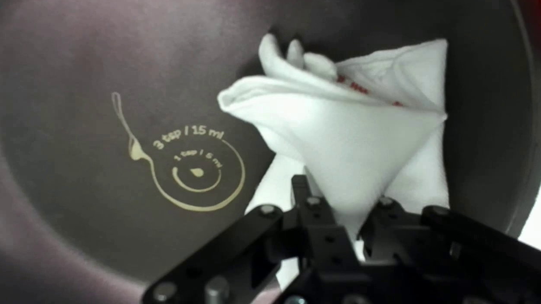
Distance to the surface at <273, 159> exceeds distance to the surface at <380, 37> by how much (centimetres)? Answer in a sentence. The surface at <273, 159> is 3.1 centimeters farther back.
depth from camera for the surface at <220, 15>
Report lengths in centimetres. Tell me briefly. 15.3 centimeters, roughly.
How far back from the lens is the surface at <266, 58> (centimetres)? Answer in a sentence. The camera is 15.4 centimeters from the surface at <266, 58>.
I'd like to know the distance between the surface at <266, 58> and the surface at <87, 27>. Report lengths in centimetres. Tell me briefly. ~8.9 centimeters
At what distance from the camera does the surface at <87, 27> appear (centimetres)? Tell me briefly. Approximately 15.5 centimeters.
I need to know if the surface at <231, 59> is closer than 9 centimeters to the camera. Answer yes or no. no
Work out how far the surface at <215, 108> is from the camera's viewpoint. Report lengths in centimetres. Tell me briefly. Looks like 17.6 centimeters.
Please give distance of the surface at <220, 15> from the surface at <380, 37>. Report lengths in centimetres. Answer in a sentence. It comes to 7.9 centimeters.
